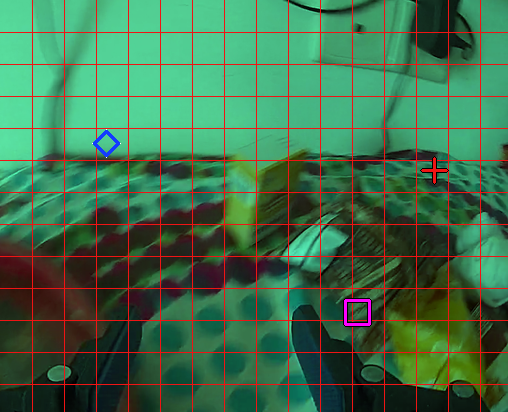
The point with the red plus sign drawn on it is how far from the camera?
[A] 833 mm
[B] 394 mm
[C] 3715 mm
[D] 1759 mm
[B]
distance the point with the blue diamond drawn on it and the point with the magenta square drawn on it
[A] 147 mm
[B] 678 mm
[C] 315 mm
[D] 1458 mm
[C]
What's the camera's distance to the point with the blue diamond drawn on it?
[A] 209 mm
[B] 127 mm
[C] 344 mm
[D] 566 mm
[C]
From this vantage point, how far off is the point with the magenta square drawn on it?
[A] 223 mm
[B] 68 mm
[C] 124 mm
[A]
